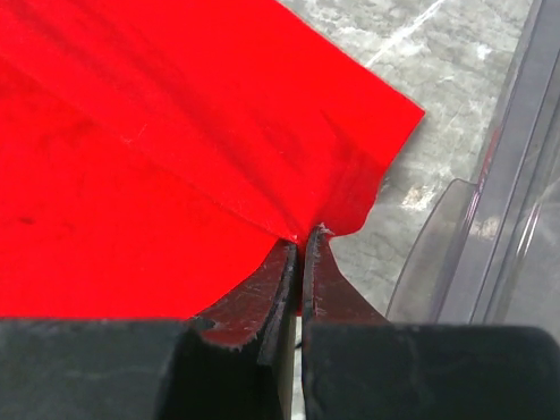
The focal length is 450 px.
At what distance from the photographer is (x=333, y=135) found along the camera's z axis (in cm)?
22.0

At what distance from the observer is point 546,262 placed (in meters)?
0.23

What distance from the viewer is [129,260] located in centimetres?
23.3

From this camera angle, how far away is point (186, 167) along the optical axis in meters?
0.22

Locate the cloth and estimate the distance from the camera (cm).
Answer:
[152, 122], 21.7 cm

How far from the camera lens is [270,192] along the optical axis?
214 millimetres

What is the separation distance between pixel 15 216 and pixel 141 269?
0.07 metres

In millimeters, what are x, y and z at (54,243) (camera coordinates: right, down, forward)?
(-113, 17, 235)

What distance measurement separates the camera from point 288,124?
221 millimetres

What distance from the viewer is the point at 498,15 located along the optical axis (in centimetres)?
22.7

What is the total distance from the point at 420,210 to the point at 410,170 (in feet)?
0.07

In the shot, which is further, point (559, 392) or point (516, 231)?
point (516, 231)

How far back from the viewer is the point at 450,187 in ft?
0.76

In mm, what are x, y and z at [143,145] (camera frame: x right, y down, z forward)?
(-66, -31, 221)

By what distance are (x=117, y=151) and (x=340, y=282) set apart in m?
0.17

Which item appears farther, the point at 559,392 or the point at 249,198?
the point at 249,198

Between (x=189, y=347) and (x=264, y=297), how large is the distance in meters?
0.05
